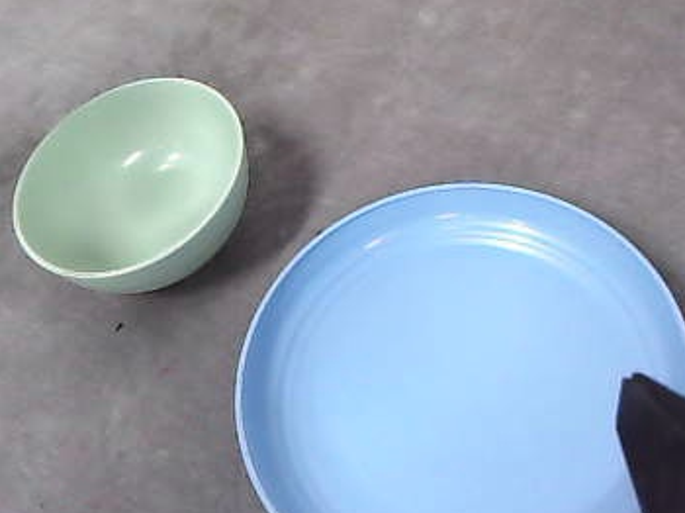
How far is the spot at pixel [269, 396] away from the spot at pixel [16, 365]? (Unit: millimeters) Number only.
160
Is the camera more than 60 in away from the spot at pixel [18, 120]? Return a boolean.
false
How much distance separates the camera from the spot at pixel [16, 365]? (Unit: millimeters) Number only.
490
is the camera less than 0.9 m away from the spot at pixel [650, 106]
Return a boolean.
true
